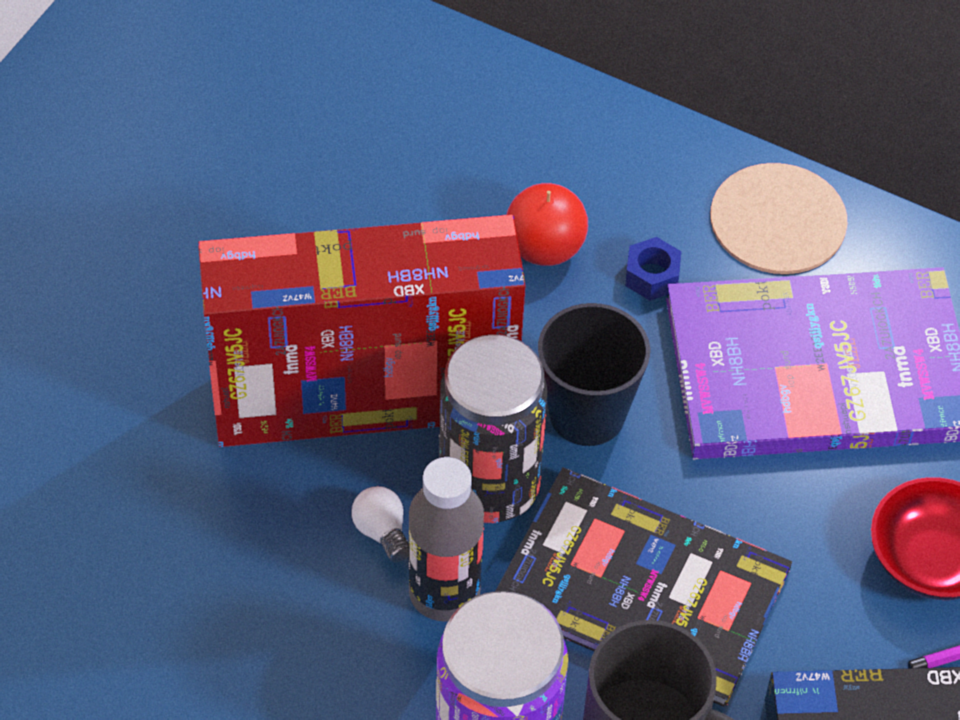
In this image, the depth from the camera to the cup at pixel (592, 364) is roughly 1.8 metres.
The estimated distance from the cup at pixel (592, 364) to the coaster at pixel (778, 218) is 0.2 metres.
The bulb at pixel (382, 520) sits 1.7 metres from the camera.
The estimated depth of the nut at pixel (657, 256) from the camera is 1.9 metres.
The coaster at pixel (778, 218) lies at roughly 1.9 metres from the camera.
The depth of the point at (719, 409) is 1.8 metres.
